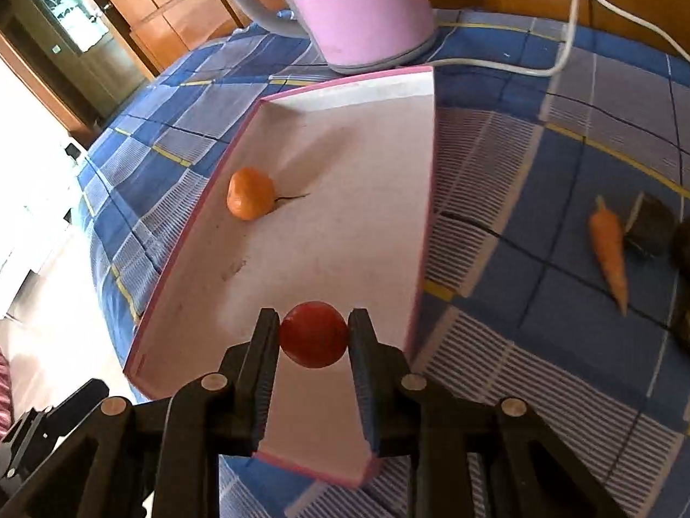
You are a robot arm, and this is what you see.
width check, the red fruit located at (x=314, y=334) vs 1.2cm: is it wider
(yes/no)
Yes.
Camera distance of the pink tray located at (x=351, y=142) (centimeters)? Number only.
27.6
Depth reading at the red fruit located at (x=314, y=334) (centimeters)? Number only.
11.3
